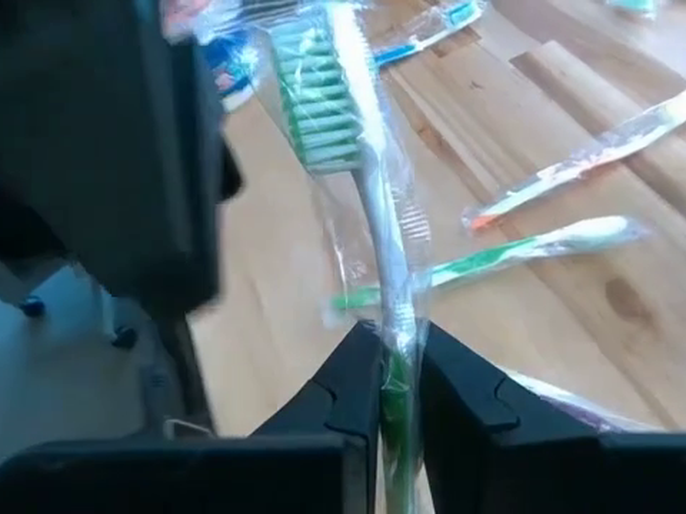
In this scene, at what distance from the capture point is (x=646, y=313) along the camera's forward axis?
0.256m

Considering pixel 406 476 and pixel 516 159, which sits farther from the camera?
pixel 516 159

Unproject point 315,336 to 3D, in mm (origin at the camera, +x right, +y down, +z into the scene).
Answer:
(-18, 51, 296)

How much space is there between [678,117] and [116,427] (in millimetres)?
1320

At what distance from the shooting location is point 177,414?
0.867ft

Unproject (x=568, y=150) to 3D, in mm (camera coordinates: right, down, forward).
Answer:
(160, -76, 324)

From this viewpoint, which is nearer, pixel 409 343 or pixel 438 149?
pixel 409 343

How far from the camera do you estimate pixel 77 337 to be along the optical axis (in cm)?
137.2

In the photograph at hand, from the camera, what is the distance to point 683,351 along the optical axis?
241 mm

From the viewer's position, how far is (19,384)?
1339mm

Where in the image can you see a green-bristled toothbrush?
[343,159]

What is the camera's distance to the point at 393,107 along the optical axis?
386 mm

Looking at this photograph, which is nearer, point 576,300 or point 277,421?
point 277,421

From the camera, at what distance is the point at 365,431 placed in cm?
6.1

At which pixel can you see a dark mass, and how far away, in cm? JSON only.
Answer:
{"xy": [62, 143], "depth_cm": 7.1}

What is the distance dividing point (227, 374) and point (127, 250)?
24.5 centimetres

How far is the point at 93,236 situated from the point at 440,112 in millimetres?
344

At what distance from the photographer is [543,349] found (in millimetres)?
259

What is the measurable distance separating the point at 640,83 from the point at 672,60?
34mm
